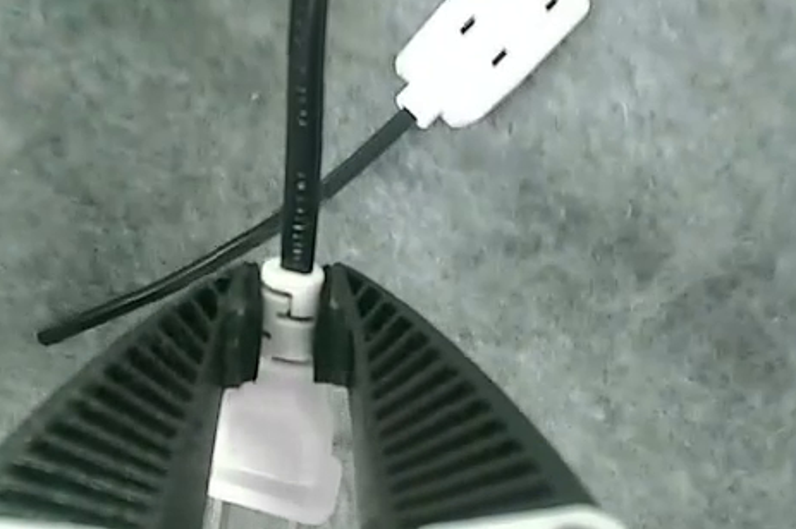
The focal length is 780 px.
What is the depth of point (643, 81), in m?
0.240
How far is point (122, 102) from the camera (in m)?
0.246
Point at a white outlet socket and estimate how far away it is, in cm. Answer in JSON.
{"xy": [495, 28], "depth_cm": 22.6}
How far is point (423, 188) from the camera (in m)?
0.243
